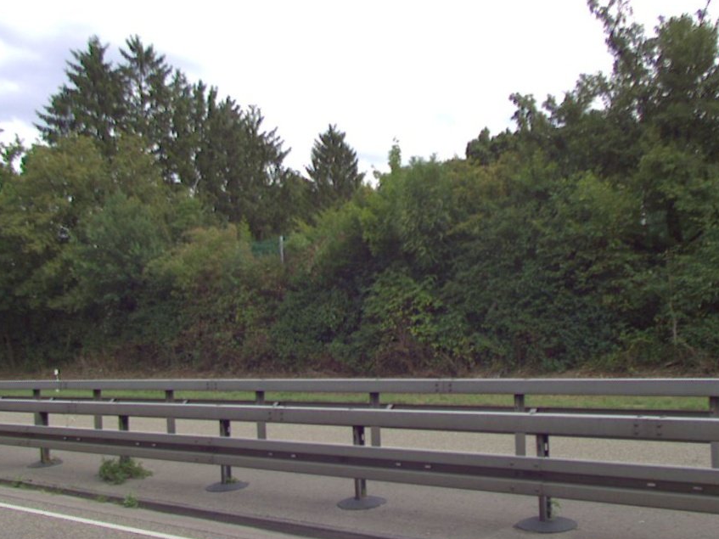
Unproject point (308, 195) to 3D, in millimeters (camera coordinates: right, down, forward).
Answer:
(-4514, -6177, 74828)

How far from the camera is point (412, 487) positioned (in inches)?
340

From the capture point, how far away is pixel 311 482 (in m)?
9.20

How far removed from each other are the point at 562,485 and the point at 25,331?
4411 cm

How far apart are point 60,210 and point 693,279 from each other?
30231 millimetres

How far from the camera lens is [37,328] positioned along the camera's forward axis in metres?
47.5

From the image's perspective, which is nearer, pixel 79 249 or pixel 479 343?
pixel 479 343

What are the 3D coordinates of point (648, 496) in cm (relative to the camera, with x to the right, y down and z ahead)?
(211, 160, 614)

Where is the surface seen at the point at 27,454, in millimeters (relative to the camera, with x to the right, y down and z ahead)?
(-5304, 2853, 13090)

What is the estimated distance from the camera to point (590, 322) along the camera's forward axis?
2501 cm

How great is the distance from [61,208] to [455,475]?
3814cm

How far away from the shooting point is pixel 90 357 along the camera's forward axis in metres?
42.5

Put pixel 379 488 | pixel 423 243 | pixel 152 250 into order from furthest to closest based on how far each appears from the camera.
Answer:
1. pixel 152 250
2. pixel 423 243
3. pixel 379 488

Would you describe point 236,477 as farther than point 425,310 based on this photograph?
No

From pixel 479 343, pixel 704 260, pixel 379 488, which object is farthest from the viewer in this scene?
pixel 479 343

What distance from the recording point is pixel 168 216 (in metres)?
44.7

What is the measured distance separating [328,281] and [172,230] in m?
13.1

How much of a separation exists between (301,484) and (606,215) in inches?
699

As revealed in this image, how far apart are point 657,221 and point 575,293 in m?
4.51

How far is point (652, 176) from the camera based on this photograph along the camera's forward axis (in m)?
24.6

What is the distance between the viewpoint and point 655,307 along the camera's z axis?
24.8 meters

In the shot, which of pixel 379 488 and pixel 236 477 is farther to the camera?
pixel 236 477

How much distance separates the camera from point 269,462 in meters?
8.54
